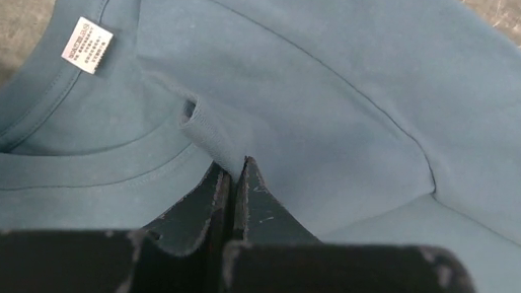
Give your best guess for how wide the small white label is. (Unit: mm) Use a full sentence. The small white label is roughly 20 millimetres across.
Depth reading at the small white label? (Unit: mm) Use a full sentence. The distance from the camera to the small white label comes out to 213 millimetres.
